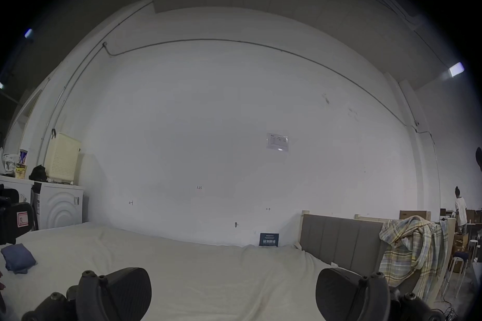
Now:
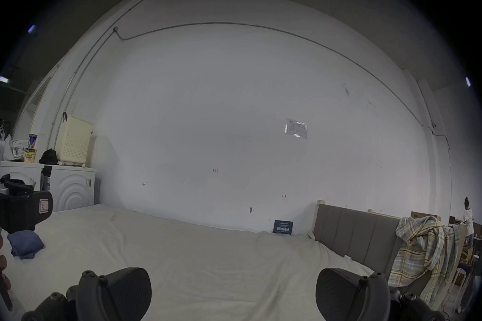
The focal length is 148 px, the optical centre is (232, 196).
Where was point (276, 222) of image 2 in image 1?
[262, 234]
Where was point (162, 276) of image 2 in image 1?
hidden
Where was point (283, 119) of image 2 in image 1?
[265, 134]
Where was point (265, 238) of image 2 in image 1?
[252, 251]
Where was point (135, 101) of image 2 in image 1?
[121, 119]
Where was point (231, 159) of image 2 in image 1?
[214, 175]
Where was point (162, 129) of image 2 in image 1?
[147, 148]
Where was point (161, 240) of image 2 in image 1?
[147, 257]
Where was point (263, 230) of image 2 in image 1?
[249, 244]
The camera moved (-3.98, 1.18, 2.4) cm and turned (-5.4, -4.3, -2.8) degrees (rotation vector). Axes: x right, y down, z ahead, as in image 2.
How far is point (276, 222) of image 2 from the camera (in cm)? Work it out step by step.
Same point in image 1: (262, 234)
Lens distortion: small
Corrected for the turn = (262, 234) rotated by (5.4, 4.3, 2.8) degrees = (271, 222)
Parallax in x = 271 - 276 = -5 px, too small to triangulate
Estimated depth ≈ 123.3 cm
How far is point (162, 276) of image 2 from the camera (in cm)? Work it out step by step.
Same point in image 1: hidden, so can't triangulate
Estimated depth ≈ 41.5 cm
